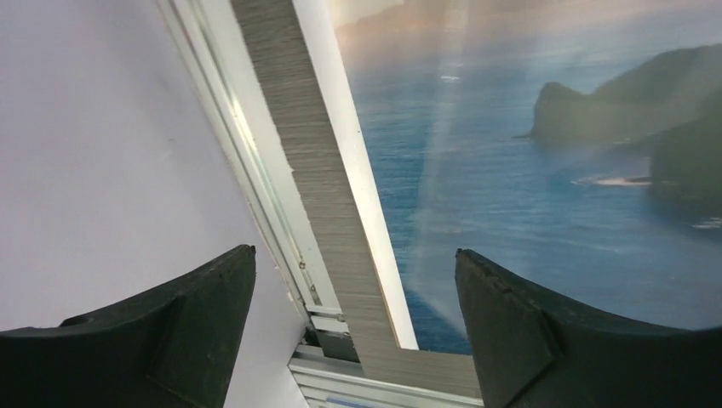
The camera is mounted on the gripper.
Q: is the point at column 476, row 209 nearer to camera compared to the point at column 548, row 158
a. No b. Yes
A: a.
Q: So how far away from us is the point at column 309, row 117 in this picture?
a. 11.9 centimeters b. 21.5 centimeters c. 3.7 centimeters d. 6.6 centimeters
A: b.
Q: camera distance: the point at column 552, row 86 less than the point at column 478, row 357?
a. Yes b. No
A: b.
